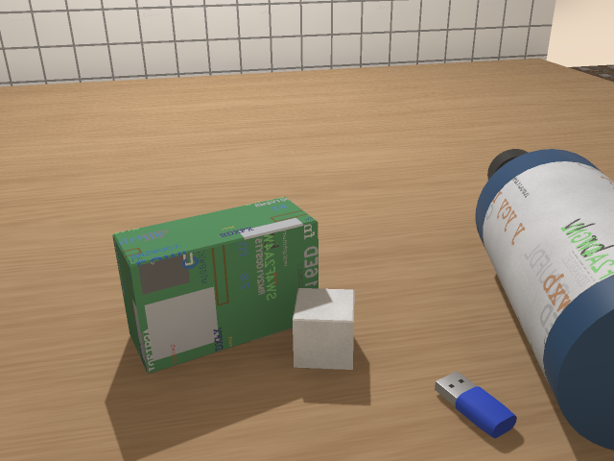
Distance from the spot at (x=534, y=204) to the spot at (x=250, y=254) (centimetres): 12.5
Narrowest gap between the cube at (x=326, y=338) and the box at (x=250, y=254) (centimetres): 0.5
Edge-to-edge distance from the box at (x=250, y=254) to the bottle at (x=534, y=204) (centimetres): 8.2
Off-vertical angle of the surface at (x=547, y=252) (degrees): 37
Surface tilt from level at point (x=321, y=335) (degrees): 90
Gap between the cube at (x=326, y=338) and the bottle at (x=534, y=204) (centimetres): 6.6
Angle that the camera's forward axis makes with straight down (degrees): 64
